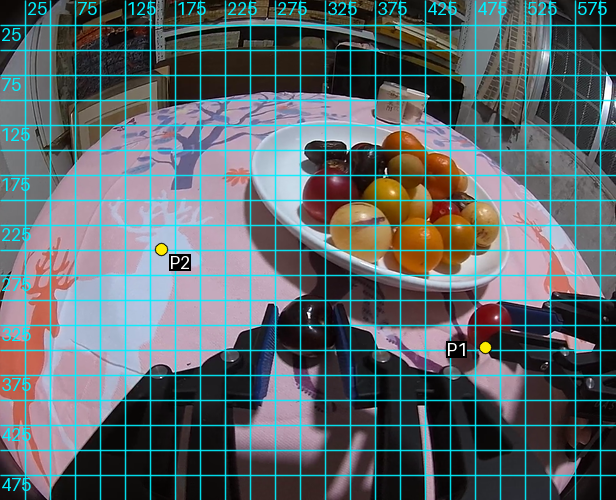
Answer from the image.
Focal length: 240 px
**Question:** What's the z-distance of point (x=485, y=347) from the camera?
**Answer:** 0.100 m or so.

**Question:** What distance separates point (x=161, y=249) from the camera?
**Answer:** Depth: 0.154 m.

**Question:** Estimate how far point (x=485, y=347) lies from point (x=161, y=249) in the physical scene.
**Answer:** The distance is about 0.227 m.

